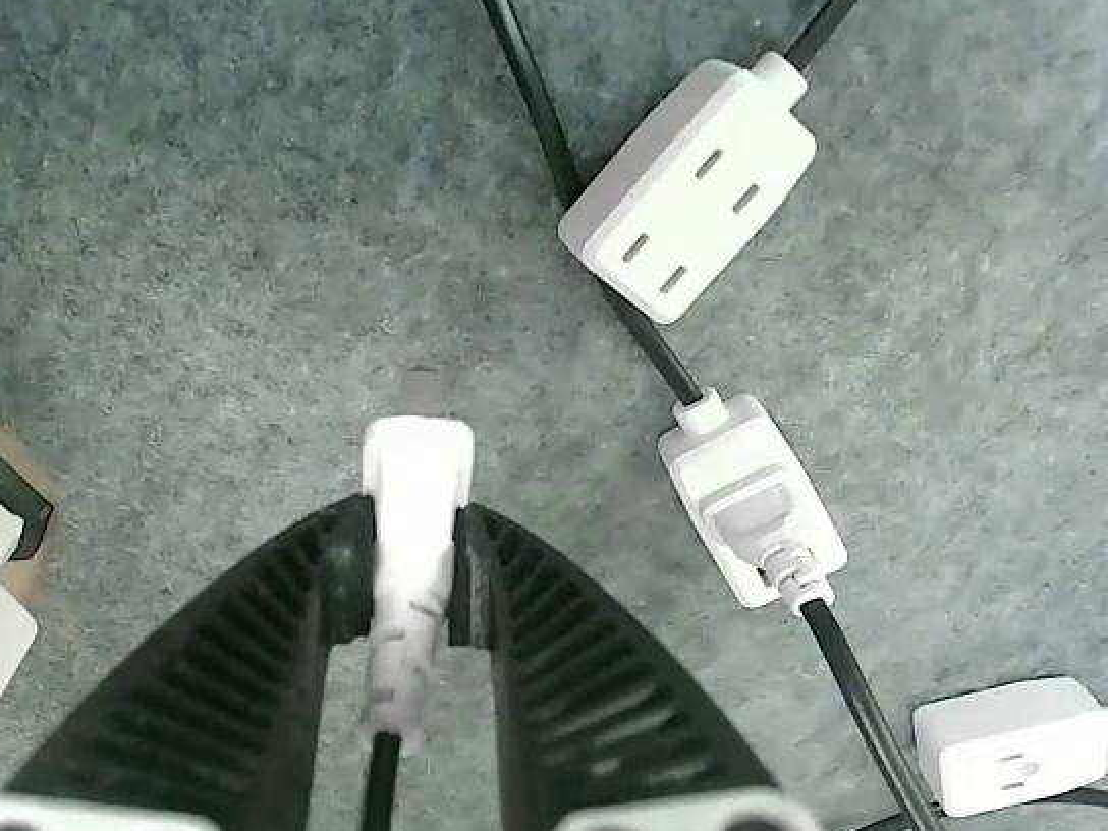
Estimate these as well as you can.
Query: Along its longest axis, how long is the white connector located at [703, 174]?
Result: 5.8 cm
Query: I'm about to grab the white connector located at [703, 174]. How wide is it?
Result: 3.3 cm
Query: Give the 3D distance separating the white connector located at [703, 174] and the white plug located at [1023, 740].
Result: 19.8 cm
